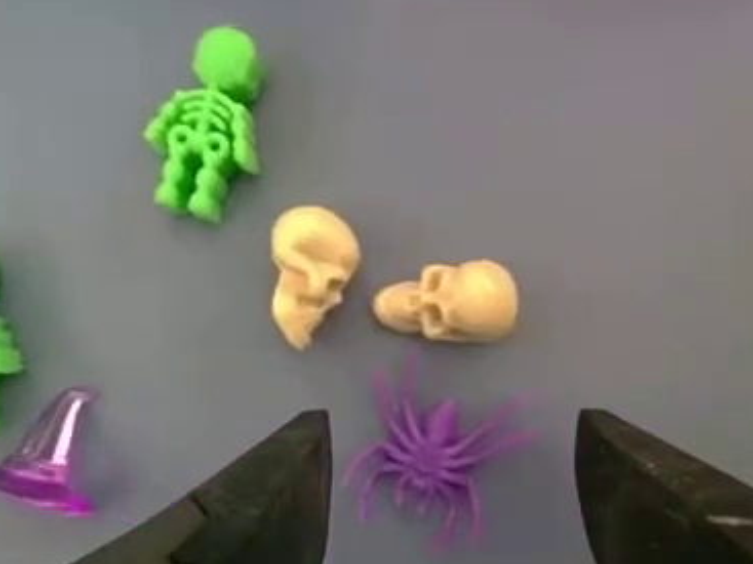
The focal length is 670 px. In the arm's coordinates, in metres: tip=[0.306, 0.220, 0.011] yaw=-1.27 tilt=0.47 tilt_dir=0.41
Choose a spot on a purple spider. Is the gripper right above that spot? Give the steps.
Purple spider: at (431, 454)
Where the gripper would land: (458, 437)
Offset right in the image ~ -0.005 m
Offset up in the image ~ -0.003 m
Image right, in the arm's axes = (cos(yaw), sin(yaw)) = (cos(-1.27), sin(-1.27)) = (0.296, -0.955)
Image up, in the arm's axes = (-sin(yaw), cos(yaw)) = (0.955, 0.296)
Move = offset right * image right + offset up * image up = -0.005 * (0.296, -0.955) + (-0.003) * (0.955, 0.296) = (-0.004, 0.004) m
Goal = tip + move = (0.306, 0.220) + (-0.004, 0.004) = (0.302, 0.224) m
Distance to move = sqrt((-0.004)**2 + 0.004**2) = 0.006 m
Lined up (within 0.02 m)? 0.006 < 0.02, so yes
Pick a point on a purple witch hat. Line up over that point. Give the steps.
Purple witch hat: at (35, 464)
Where the gripper would land: (458, 437)
Offset right in the image ~ -0.076 m
Offset up in the image ~ -0.005 m
Image right, in the arm's axes = (cos(yaw), sin(yaw)) = (cos(-1.27), sin(-1.27)) = (0.296, -0.955)
Image up, in the arm's axes = (-sin(yaw), cos(yaw)) = (0.955, 0.296)
Move = offset right * image right + offset up * image up = -0.076 * (0.296, -0.955) + (-0.005) * (0.955, 0.296) = (-0.027, 0.071) m
Goal = tip + move = (0.306, 0.220) + (-0.027, 0.071) = (0.279, 0.291) m
Distance to move = sqrt((-0.027)**2 + 0.071**2) = 0.076 m
Lined up already (within 0.02 m)? 0.076 >= 0.02, so no
